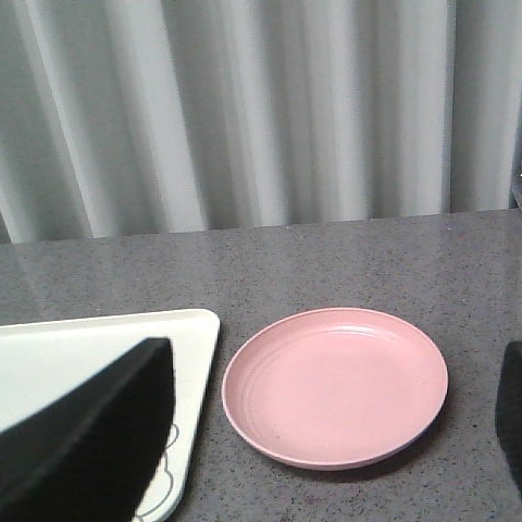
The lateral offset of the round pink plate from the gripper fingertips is 4 mm to the left.
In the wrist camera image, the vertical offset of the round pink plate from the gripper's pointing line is 225 mm down.
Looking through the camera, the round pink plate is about 488 mm away.
